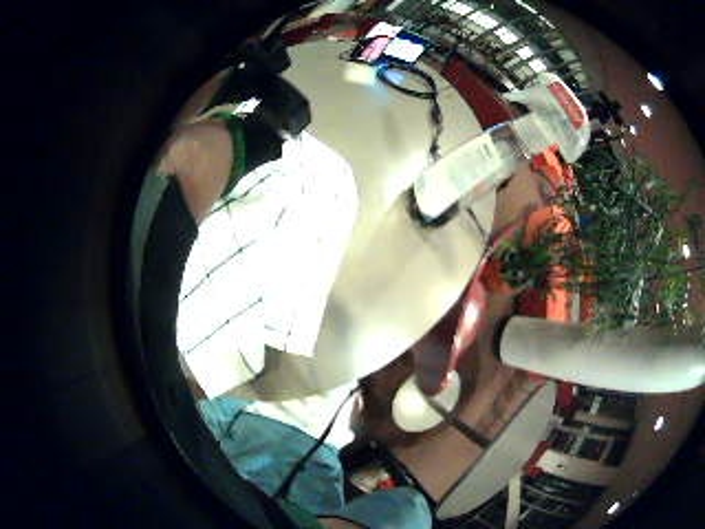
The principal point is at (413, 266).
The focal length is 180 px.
(1) depth from camera for the spot at (x=298, y=292)
Solution: 183 mm
(2) Depth to the spot at (x=393, y=170), please.
Solution: 254 mm
(3) distance camera the spot at (x=413, y=225)
Solution: 262 mm
(4) how far apart the spot at (x=393, y=170) and the spot at (x=380, y=122)
Solution: 113 mm
(5) Guess how far the spot at (x=426, y=181) is from the lens.
Solution: 221 mm
